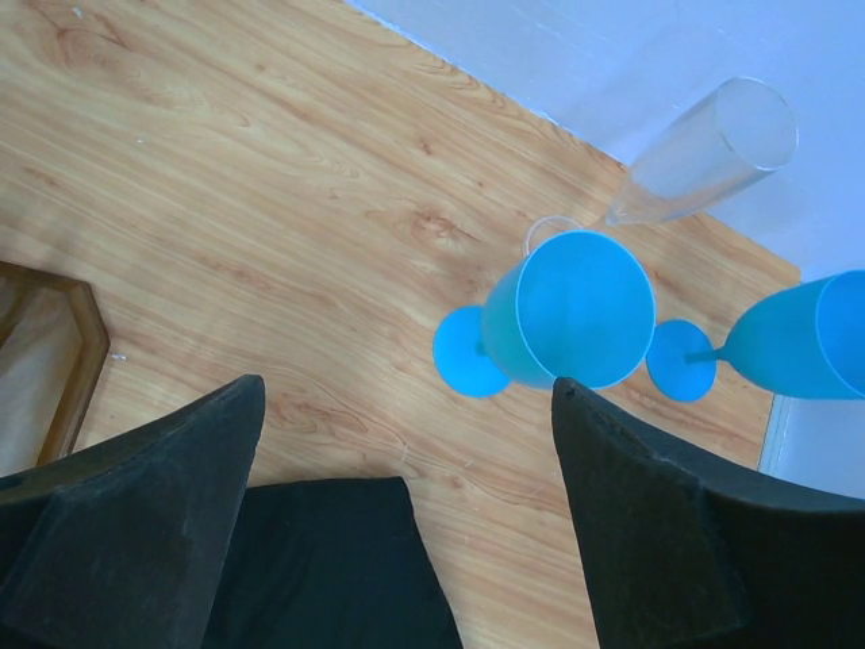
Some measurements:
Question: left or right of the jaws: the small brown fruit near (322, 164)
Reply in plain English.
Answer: I can't tell, because I don't see any small brown fruit.

